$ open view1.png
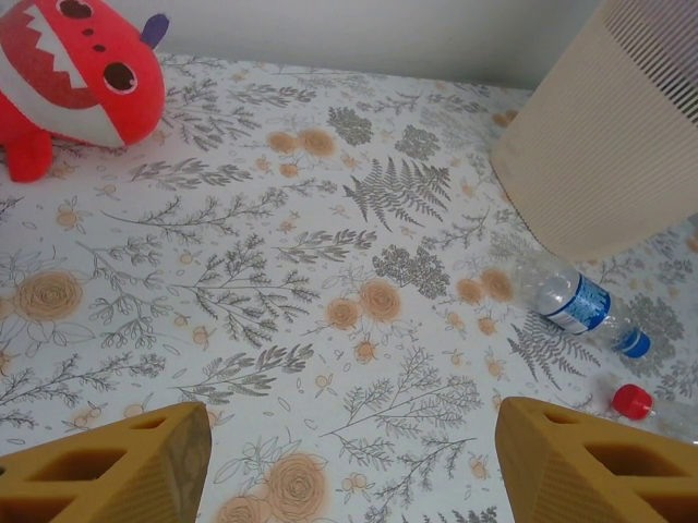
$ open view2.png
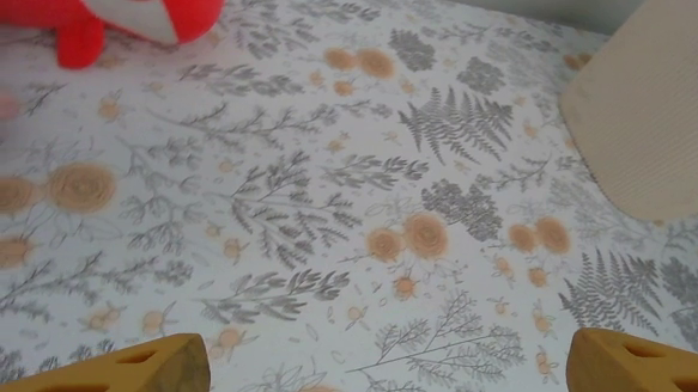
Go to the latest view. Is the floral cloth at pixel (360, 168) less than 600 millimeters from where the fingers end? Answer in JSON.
{"result": true}

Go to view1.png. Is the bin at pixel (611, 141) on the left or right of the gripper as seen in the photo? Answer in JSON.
{"result": "right"}

